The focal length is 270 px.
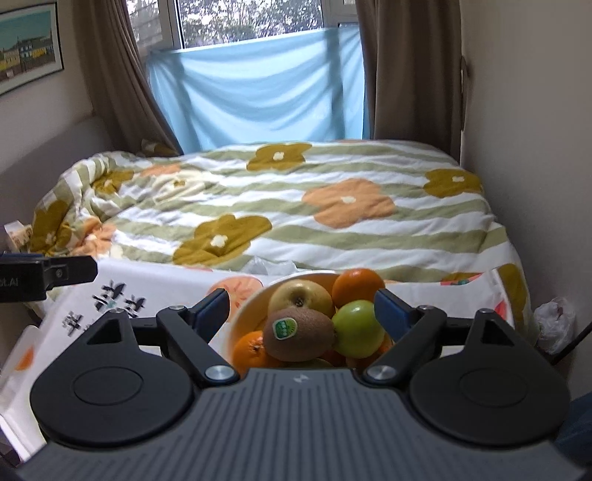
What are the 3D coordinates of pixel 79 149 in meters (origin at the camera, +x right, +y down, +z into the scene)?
(-1.280, -0.453, 1.182)

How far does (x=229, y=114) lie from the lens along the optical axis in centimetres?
150.7

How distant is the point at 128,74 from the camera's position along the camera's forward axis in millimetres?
1236

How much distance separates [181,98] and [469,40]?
1618 millimetres

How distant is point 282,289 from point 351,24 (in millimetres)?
1450

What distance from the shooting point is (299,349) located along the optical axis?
0.212 meters

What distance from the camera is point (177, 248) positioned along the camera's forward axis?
782 millimetres

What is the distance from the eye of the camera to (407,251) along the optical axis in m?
0.635

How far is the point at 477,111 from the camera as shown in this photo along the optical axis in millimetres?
964

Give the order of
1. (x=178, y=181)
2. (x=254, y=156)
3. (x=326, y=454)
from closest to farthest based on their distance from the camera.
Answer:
(x=326, y=454), (x=178, y=181), (x=254, y=156)

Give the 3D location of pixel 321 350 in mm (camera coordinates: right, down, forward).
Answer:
(19, 103, 215)

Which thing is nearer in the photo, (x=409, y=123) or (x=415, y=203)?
(x=415, y=203)

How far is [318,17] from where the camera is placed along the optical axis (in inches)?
45.68

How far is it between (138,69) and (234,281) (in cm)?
160.1

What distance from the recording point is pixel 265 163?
115.0 centimetres

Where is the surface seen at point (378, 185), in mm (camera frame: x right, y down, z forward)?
(269, -142, 903)

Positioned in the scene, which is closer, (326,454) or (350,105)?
(326,454)

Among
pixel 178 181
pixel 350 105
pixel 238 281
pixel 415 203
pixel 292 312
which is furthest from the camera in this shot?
pixel 350 105

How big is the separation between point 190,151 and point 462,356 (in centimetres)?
185.6

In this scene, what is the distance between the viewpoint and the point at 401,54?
1041mm

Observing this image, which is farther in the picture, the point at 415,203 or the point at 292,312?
the point at 415,203

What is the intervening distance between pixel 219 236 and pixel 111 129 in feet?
4.517

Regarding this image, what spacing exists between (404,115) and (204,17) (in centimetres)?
125.7
